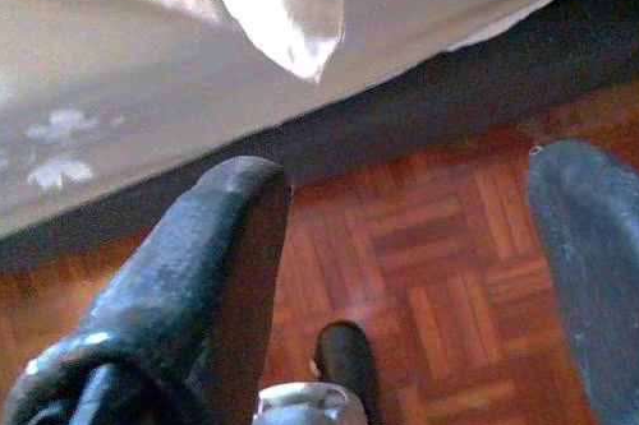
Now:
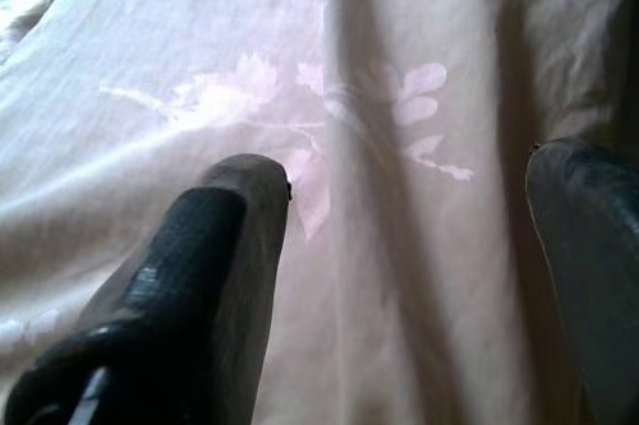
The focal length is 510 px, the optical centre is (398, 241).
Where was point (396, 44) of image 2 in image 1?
out of view
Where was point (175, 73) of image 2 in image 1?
out of view
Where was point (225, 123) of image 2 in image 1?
out of view
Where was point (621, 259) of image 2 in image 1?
on the gripper
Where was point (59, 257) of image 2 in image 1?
out of view
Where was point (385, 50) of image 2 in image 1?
out of view
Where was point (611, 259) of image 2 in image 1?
on the gripper
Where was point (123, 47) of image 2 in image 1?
out of view
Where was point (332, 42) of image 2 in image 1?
out of view
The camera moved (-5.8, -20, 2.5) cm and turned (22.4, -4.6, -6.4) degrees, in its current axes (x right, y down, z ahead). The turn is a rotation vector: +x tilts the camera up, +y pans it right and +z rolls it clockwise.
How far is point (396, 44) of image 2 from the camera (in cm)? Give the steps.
Match in image 1: out of view, so can't triangulate
Depth ≈ 21.1 cm
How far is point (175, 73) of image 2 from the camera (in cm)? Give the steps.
Match in image 1: out of view, so can't triangulate
Depth ≈ 24.0 cm
